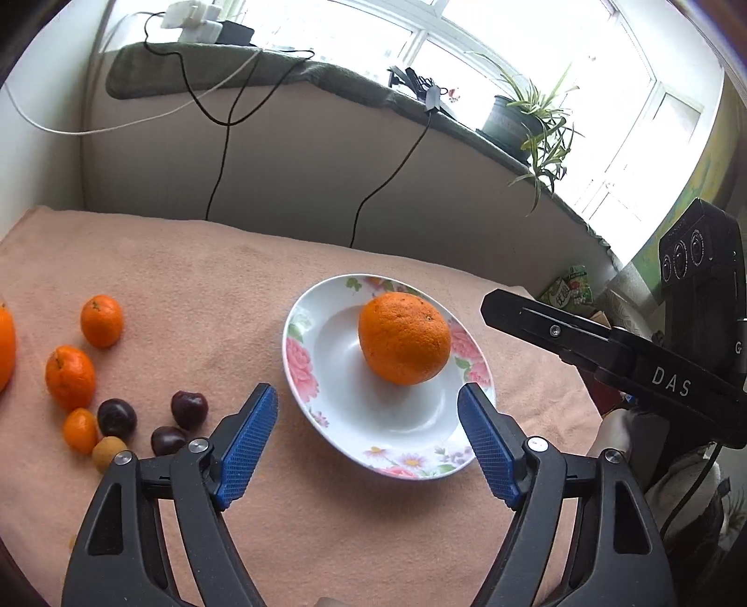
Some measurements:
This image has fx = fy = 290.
<question>Shove the large orange near (403, 334) toward the small dark fruit near (187, 405): does it go left or right in this picture?</question>
<answer>Left.</answer>
<question>After spinning the image half a turn, is the small dark fruit near (187, 405) on the left-hand side?</question>
<answer>No.</answer>
<question>Suppose the potted plant near (530, 142) gets packed so it sits right over the large orange near (403, 334). In the photo, does the potted plant near (530, 142) move left or right?</question>
<answer>Left.</answer>
<question>If a scanner read this picture from top to bottom, which of the small dark fruit near (187, 405) or the potted plant near (530, 142) would get scanned last?</question>
<answer>The small dark fruit.</answer>
